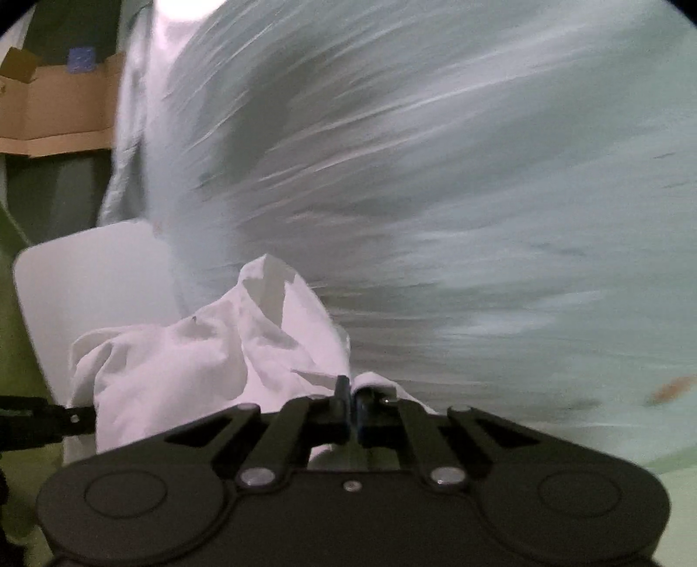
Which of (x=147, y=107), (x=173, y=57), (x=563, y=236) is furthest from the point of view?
(x=147, y=107)

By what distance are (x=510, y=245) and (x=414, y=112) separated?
0.432 feet

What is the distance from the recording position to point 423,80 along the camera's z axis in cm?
21.1

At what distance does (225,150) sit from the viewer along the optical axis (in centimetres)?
37.3

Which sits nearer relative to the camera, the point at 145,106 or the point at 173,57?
the point at 173,57

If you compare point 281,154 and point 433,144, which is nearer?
point 433,144

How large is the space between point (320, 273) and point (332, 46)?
24.0 cm

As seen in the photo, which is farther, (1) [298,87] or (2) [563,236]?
(1) [298,87]

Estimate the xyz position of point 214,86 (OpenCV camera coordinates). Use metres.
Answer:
(-0.192, -0.298, 0.337)

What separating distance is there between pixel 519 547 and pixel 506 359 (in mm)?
258

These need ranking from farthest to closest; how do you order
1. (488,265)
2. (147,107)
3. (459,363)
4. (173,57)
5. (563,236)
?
(147,107)
(173,57)
(459,363)
(488,265)
(563,236)

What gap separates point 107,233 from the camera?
0.568m

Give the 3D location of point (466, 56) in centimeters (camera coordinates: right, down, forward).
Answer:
(8.5, -19.1, 18.4)

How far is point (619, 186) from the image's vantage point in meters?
0.164

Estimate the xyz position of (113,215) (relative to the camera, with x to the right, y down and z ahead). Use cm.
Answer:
(-63.0, -23.4, 64.7)

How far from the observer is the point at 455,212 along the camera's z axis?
0.802ft

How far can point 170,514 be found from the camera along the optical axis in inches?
1.57

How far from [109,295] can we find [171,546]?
725 millimetres

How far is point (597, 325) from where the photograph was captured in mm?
209

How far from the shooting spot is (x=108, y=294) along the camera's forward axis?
551mm

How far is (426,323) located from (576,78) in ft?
0.838

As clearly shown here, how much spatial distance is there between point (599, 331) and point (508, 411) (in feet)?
0.405

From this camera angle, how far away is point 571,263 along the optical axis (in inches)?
8.16
